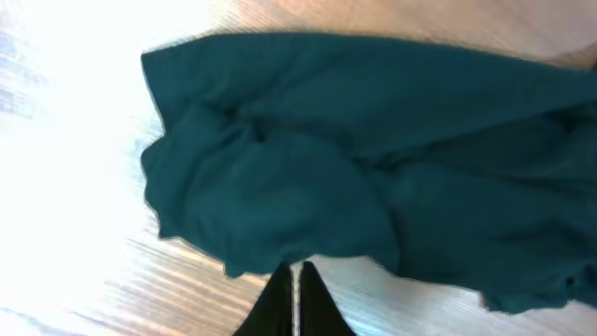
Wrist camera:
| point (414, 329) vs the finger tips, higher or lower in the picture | Lower. |
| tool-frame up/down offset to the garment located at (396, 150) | Down: 2 cm. |
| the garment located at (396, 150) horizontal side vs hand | Right. |
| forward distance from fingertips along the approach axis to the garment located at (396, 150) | 16 cm. |
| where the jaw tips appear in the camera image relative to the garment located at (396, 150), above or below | Below. |
